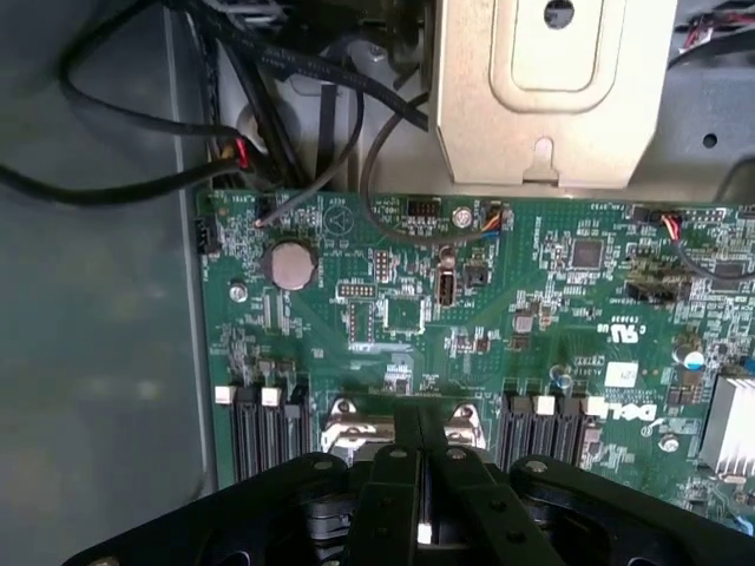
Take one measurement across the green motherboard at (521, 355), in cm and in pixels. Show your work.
True size ≈ 23.7 cm
Endpoints: (206, 339), (747, 368)
Size in the image = √((747 − 206)² + (368 − 339)²) = 542 px
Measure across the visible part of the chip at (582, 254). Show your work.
True size ≈ 1.2 cm
Endpoints: (572, 254), (602, 254)
Size in the image = 602 − 572 = 30 px
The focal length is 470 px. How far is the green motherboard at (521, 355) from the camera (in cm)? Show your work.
Distance from the camera = focal length × true size ÷ size in the image = 470 × 23.7 ÷ 542 = 20.6 cm
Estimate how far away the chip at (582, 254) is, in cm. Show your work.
Distance from the camera = focal length × true size ÷ size in the image = 470 × 1.2 ÷ 30 = 18.8 cm
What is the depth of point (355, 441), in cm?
21.1
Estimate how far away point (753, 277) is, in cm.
18.0
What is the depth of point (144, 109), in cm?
15.6
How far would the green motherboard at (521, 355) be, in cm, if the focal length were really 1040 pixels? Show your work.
Distance from the camera = focal length × true size ÷ size in the image = 1040 × 23.7 ÷ 542 = 45.5 cm
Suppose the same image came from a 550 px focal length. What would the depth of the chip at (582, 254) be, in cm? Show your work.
Distance from the camera = focal length × true size ÷ size in the image = 550 × 1.2 ÷ 30 = 22.0 cm
